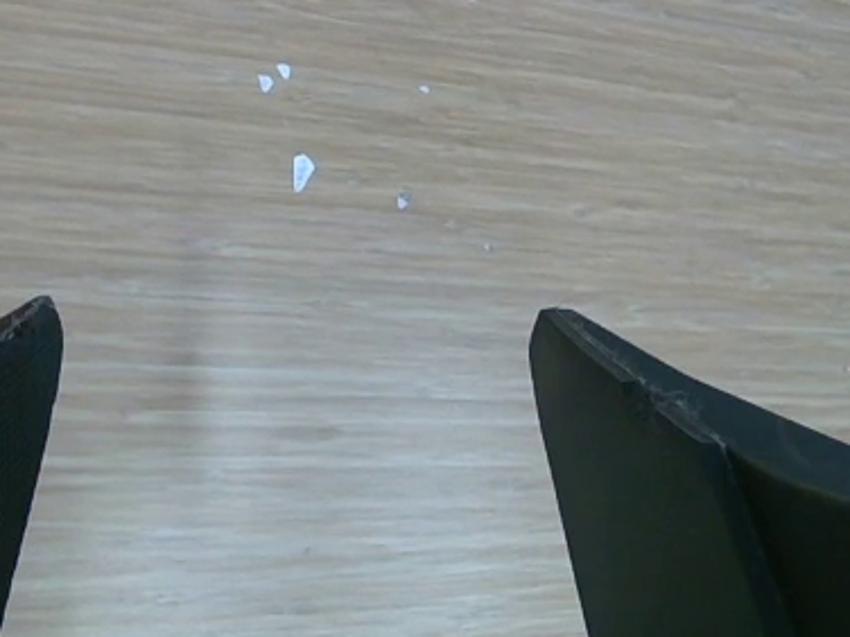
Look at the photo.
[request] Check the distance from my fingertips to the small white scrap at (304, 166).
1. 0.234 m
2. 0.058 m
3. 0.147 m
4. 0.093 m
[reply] 1.
